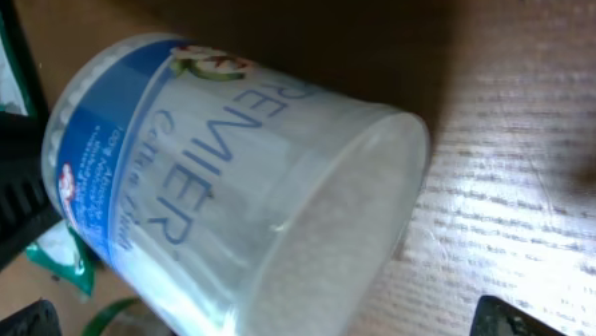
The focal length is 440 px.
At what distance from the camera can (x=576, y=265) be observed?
116mm

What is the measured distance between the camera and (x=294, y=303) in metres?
0.093

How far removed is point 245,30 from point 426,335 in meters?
0.124

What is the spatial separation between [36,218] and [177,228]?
0.073 metres

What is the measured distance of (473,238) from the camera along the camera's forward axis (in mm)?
130

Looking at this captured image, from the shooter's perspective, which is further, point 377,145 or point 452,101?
point 452,101

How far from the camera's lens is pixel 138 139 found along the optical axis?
0.098 m

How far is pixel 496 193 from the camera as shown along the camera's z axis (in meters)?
0.122

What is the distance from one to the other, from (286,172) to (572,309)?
0.093 metres

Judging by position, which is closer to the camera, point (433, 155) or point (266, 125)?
point (266, 125)

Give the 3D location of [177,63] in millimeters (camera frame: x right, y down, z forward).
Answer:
(-31, -27, 109)

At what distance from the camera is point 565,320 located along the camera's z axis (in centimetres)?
12.3

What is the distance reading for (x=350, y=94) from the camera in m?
0.138

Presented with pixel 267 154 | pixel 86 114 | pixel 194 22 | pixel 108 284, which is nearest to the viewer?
pixel 267 154

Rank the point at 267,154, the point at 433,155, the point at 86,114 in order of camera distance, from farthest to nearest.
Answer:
the point at 433,155 → the point at 86,114 → the point at 267,154

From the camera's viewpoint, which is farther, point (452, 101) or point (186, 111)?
point (452, 101)

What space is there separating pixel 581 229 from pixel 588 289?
17 millimetres

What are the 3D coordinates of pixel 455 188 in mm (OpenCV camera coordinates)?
(45, 6, 128)

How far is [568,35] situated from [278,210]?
7.6 centimetres

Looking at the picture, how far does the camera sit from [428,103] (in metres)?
0.124

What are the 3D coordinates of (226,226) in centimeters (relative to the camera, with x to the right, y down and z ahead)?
(-1.4, 1.1, 8.1)

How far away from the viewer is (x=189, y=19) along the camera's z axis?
6.65 inches

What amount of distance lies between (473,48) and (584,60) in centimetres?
2.3
